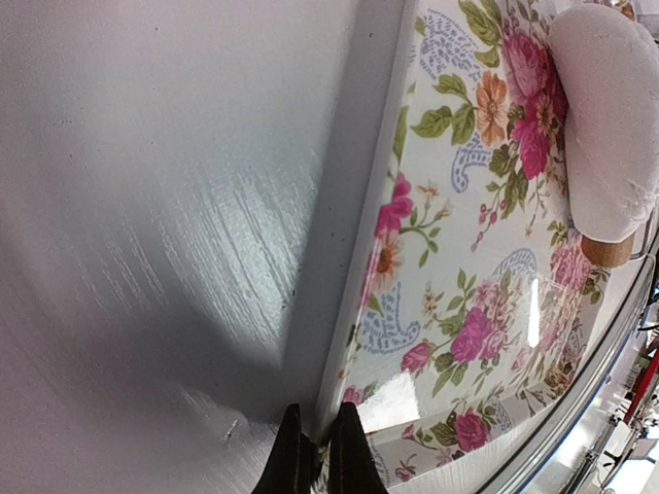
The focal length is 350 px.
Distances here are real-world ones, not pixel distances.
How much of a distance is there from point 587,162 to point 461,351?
9.7 cm

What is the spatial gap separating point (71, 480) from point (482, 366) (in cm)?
16.3

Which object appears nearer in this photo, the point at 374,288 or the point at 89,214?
the point at 89,214

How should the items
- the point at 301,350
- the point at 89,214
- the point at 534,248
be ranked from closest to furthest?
the point at 89,214
the point at 301,350
the point at 534,248

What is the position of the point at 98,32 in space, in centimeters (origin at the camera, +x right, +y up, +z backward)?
(-4.5, 4.2, -5.2)

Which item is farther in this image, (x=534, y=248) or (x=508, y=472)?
(x=508, y=472)

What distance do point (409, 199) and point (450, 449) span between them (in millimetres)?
119

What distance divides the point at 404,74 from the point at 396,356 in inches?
3.35

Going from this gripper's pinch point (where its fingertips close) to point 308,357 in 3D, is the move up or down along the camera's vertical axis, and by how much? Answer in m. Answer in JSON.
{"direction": "up", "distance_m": 0.019}

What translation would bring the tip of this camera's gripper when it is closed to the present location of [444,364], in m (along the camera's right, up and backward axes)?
(0.047, 0.004, -0.030)

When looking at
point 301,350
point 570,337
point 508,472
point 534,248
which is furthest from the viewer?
point 508,472

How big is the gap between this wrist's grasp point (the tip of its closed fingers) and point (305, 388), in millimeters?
10

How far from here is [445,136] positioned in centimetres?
9.4

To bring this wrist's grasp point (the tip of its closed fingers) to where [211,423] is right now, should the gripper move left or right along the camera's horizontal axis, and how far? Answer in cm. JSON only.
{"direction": "left", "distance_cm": 3.0}

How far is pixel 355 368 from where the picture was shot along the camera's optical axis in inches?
3.99

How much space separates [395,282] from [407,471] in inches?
3.38

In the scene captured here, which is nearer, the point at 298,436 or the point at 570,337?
the point at 298,436

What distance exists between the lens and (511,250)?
12.6 cm

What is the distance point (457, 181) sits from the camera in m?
0.101

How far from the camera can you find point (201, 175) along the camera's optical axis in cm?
7.0

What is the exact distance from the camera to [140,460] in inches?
3.01

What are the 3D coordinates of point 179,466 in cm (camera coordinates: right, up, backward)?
(-4.2, -6.7, -8.3)

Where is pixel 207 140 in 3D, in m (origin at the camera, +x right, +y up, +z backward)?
(-0.024, 0.021, -0.069)

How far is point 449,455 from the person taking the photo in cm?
13.1

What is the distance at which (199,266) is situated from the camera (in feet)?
0.243

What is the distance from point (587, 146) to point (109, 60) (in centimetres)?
16.3

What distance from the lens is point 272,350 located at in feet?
0.289
